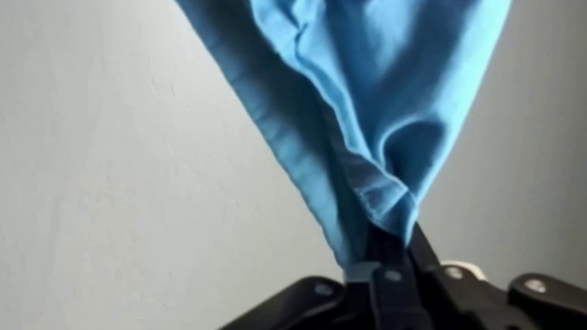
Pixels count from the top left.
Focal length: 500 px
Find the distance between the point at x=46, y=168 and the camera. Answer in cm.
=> 43.8
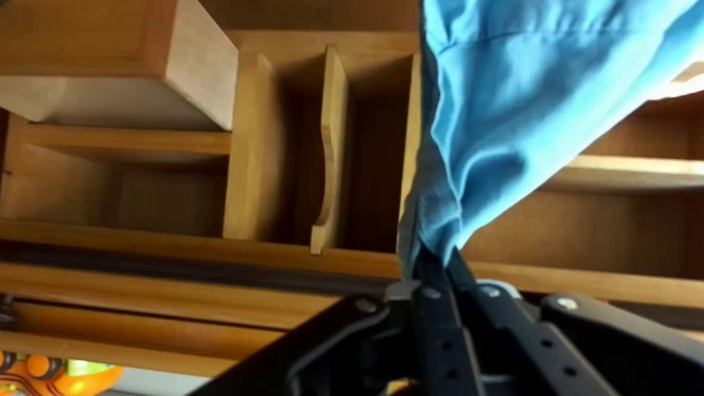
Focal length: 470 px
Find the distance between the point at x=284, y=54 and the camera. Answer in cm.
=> 38.5
